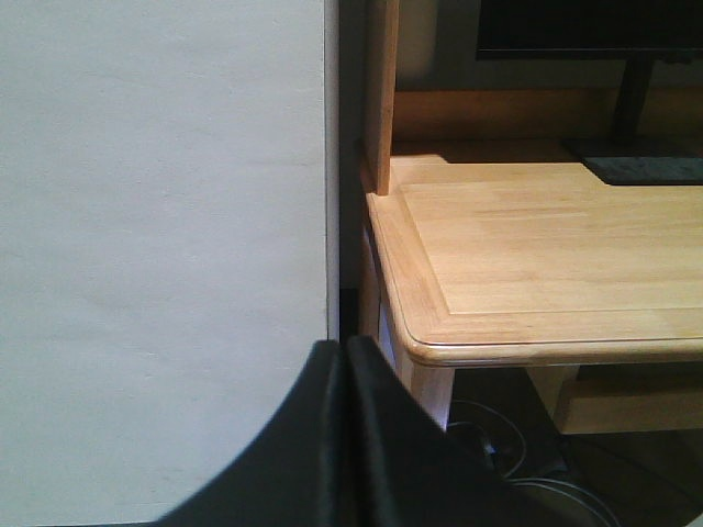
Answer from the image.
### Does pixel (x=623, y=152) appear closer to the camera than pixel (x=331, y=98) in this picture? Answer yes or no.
no

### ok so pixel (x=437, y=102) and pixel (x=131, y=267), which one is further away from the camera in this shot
pixel (x=437, y=102)

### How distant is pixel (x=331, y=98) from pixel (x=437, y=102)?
285 millimeters

